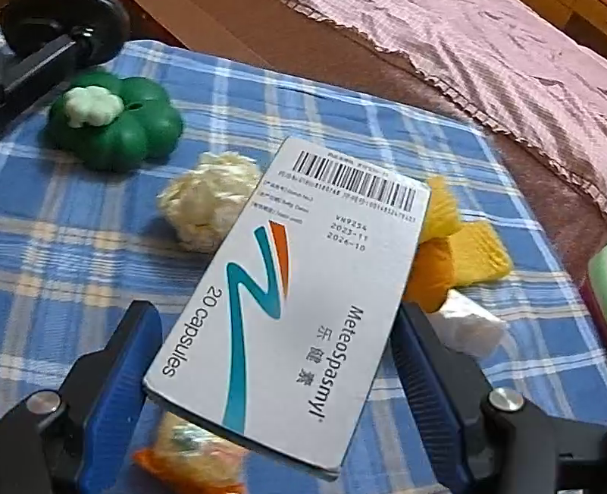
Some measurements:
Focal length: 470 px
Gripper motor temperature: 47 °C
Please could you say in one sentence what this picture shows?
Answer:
A gripper has a printed white box between its jaws, over a blue plaid cloth with several small colourful items on it.
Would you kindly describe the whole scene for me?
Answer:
A white box with teal and orange markings is between two dark gripper jaws above a blue plaid cloth. Around it are a green lobed object with a pale lump on top, a crumpled cream-coloured item, some yellow and orange items, a white crumpled piece and a small orange-edged package. A pink cloth with a ruffled edge lies in the background.
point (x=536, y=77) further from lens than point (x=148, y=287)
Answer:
Yes.
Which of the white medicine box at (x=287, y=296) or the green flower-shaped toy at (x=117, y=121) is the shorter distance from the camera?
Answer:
The white medicine box.
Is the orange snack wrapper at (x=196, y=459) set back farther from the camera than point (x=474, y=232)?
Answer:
No.
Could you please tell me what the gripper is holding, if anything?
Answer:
A white Meteospasmyl capsule box
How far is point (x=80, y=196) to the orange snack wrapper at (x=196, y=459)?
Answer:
~174 mm.
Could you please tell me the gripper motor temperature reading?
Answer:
47 °C
